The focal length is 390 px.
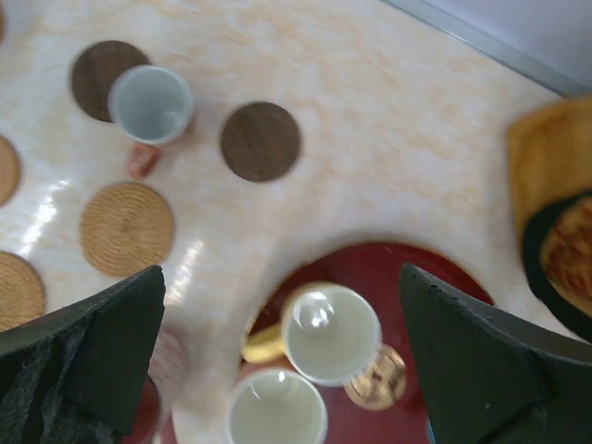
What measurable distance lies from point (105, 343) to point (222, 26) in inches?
16.55

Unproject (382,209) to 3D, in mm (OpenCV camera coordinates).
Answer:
(98, -15, 442)

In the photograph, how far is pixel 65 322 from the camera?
0.288 feet

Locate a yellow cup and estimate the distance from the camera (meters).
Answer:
[330,332], 0.410 meters

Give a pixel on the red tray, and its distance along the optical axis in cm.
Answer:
(372,266), 43.4 cm

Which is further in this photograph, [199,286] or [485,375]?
[199,286]

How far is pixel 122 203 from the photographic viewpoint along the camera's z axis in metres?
0.409

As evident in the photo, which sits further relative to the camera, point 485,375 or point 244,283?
point 244,283

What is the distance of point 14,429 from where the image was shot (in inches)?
2.61

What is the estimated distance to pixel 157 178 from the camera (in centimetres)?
41.8

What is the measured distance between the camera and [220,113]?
429 mm

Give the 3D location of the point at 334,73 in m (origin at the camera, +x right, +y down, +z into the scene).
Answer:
(0.044, -0.171, 0.444)

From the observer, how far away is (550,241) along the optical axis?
0.395m

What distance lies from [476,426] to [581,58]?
1.680ft

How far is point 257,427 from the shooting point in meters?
0.334

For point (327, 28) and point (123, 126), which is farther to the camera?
point (327, 28)

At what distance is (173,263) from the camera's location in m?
0.415

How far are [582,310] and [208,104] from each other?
435 millimetres

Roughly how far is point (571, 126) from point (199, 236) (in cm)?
41.7

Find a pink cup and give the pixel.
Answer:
[275,411]
